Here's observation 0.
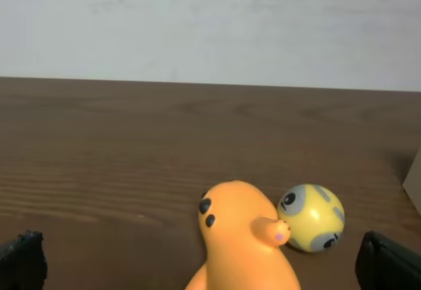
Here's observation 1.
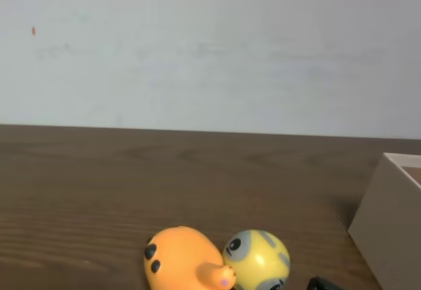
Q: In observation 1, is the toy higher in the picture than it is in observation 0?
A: No
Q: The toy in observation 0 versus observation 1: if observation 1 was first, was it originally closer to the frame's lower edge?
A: Yes
